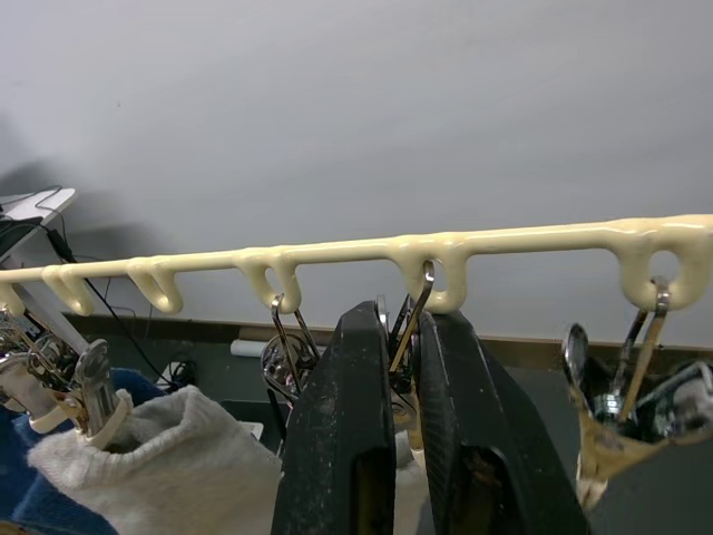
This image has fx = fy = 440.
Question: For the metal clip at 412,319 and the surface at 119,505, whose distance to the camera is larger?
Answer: The surface at 119,505

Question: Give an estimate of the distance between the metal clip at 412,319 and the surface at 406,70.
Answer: 724 mm

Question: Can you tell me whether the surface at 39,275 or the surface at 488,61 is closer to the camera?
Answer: The surface at 39,275

